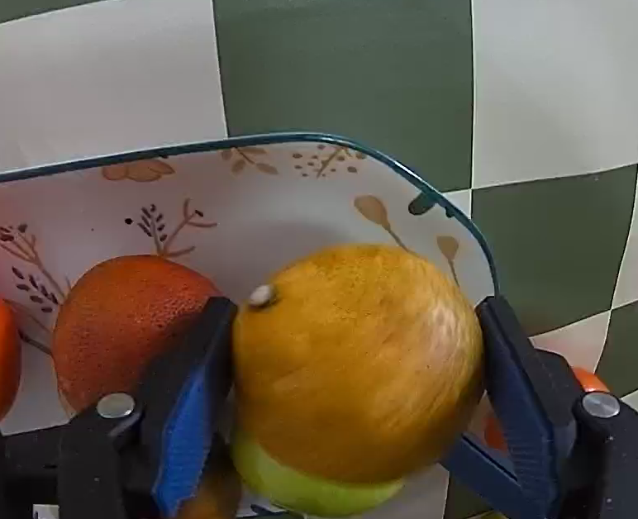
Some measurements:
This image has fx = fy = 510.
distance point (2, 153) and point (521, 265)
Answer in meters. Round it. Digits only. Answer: 0.19
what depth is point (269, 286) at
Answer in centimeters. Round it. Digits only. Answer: 11
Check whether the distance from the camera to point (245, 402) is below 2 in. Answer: nope
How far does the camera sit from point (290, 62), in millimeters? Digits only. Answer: 138
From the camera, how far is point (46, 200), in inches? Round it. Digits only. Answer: 5
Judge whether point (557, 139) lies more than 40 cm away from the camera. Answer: nope
